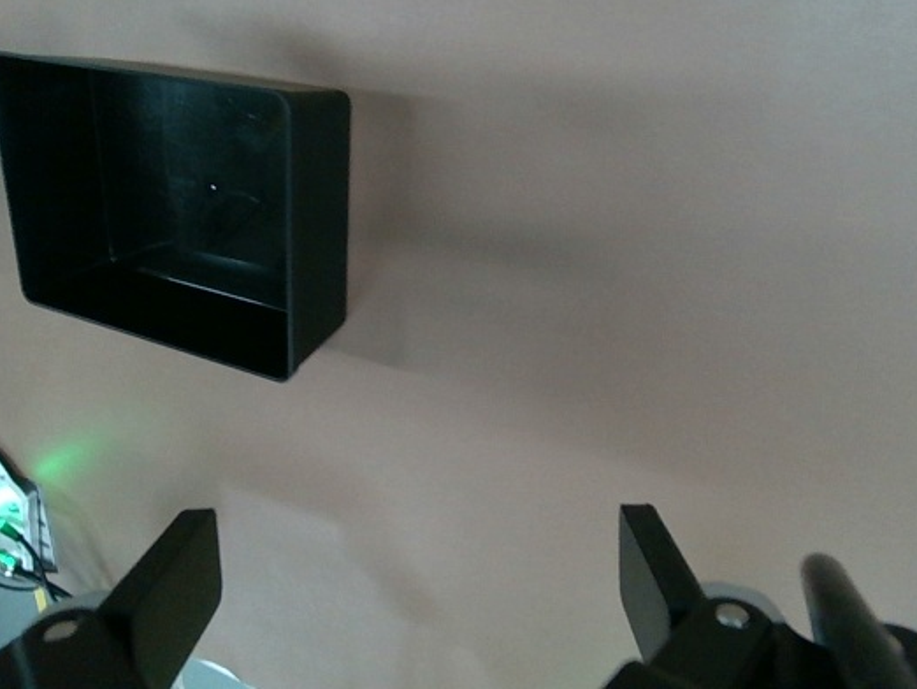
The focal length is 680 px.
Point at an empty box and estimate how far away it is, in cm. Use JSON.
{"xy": [313, 234], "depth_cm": 53.3}
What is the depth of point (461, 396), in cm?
62.5
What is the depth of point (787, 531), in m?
0.542
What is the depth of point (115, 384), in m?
0.820
